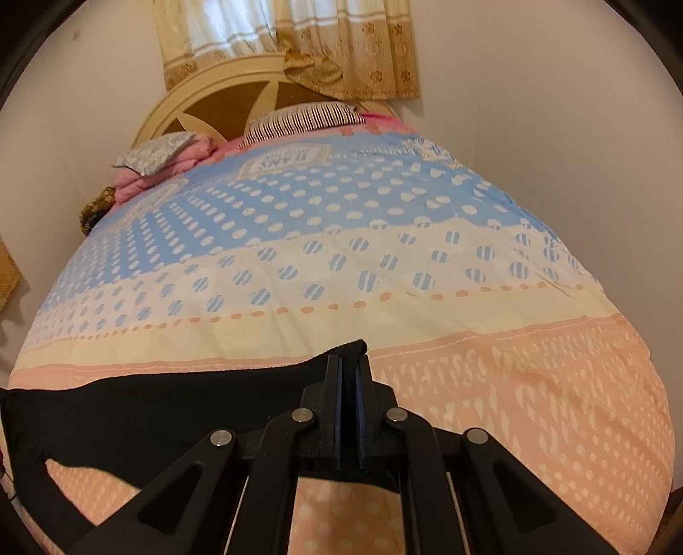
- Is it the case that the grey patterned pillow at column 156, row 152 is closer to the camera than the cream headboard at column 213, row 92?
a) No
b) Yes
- b
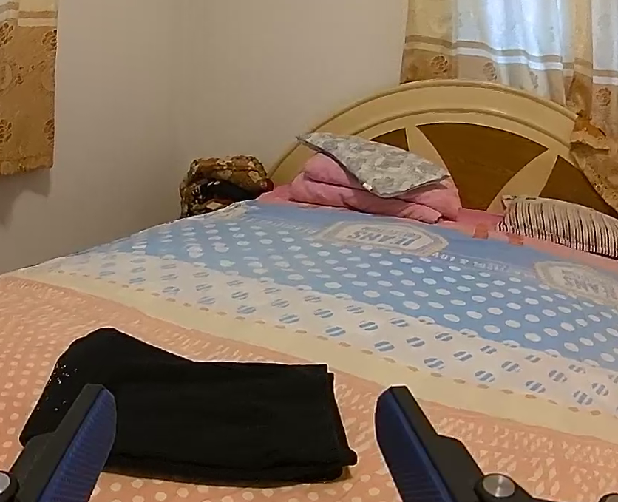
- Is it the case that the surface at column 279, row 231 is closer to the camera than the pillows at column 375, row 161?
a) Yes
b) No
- a
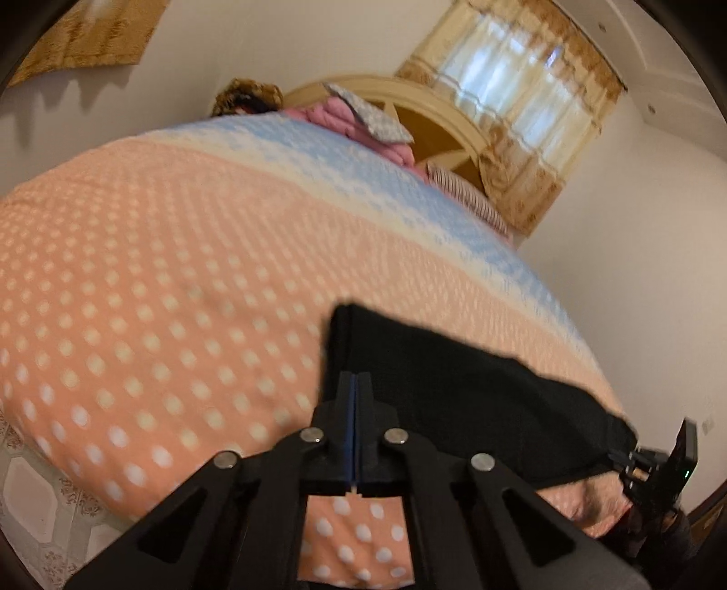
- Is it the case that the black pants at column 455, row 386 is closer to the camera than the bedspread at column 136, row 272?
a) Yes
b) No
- b
